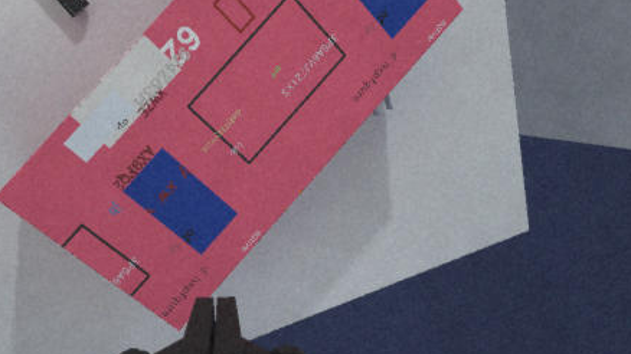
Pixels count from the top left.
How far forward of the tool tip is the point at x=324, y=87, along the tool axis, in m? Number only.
0.143
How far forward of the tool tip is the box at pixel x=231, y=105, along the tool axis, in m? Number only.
0.128
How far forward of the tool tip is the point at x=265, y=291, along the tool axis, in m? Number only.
0.212
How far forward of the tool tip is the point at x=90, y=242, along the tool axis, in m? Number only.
0.098
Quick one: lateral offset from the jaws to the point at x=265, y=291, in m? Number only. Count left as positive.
-0.028
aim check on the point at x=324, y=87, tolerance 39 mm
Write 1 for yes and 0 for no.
0
